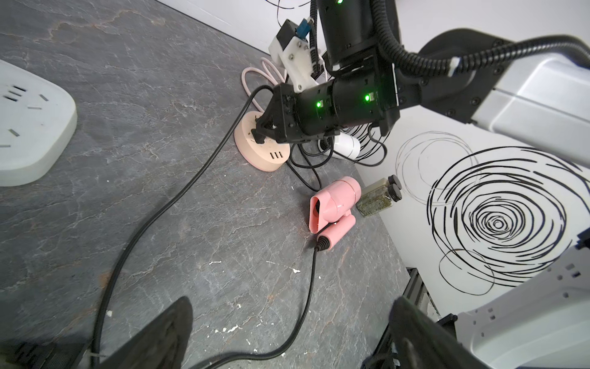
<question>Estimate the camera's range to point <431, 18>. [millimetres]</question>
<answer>I'd say 562 millimetres.</answer>
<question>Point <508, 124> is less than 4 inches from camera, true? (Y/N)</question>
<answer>N</answer>
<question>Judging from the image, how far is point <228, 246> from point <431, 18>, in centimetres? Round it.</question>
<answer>About 74 centimetres, straight-line.</answer>
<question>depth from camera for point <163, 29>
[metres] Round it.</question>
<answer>It's about 0.36 metres away.</answer>
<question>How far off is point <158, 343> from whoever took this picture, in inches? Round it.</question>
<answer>3 inches, roughly.</answer>
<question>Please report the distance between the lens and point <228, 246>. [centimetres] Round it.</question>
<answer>I'd say 28 centimetres.</answer>
